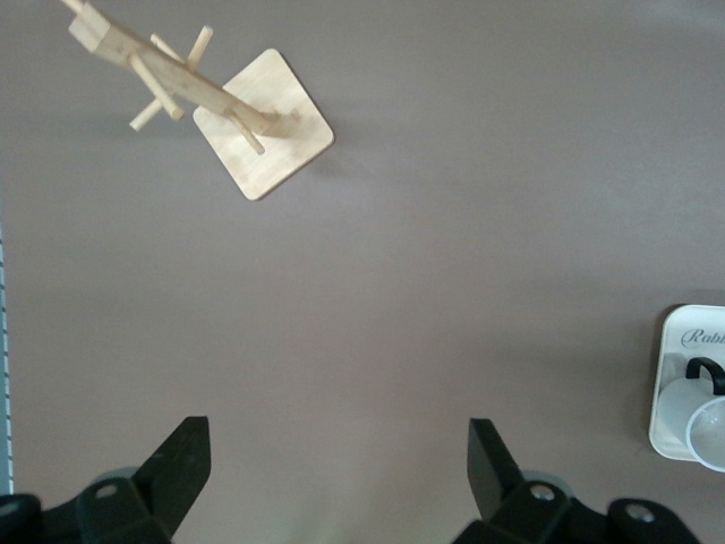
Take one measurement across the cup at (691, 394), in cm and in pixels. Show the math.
Physical span ≈ 12.2 cm
Endpoints: (691, 359), (691, 453)
Span in pixels = 453 - 359 = 94 px
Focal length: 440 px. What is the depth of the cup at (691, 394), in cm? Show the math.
Depth = focal length · physical span / span in pixels = 440 · 12.2 / 94 = 57.1 cm
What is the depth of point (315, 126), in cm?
62.8
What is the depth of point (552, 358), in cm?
62.8
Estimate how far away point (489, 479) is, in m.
0.123
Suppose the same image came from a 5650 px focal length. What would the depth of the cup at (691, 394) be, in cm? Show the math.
Depth = focal length · physical span / span in pixels = 5650 · 12.2 / 94 = 733.3 cm
